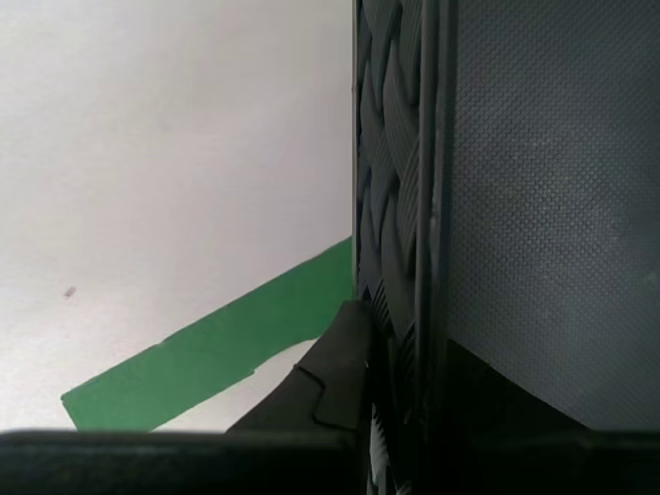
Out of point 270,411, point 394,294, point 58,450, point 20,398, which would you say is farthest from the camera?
point 20,398

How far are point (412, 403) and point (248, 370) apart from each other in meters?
0.12

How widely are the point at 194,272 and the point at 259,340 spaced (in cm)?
3.4

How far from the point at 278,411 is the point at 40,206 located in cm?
15.3

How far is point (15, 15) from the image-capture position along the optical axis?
6.85 inches

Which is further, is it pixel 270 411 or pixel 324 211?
pixel 324 211

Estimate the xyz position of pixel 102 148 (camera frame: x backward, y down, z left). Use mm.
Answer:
(-179, -34, 79)

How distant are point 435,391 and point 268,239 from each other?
12.6cm

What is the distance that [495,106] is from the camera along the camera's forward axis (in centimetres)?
14.1

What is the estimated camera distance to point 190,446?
0.03 metres

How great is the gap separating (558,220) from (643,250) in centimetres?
3.1

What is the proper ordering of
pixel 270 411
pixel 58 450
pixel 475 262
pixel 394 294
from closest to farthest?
pixel 58 450 < pixel 270 411 < pixel 394 294 < pixel 475 262

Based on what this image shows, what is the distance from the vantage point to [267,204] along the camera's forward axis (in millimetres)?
186

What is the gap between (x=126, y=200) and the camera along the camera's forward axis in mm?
180

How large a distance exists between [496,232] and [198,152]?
10.4 centimetres

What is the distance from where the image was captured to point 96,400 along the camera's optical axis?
182 millimetres

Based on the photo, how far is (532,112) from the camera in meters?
0.14

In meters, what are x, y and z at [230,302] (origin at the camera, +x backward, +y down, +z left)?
(-0.186, 0.019, 0.036)

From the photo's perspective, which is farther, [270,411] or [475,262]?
[475,262]

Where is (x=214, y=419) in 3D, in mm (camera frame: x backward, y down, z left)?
(-186, 61, 41)

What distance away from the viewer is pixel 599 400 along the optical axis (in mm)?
164

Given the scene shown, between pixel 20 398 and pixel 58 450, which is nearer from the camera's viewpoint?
pixel 58 450

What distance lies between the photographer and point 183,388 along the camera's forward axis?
0.18 meters
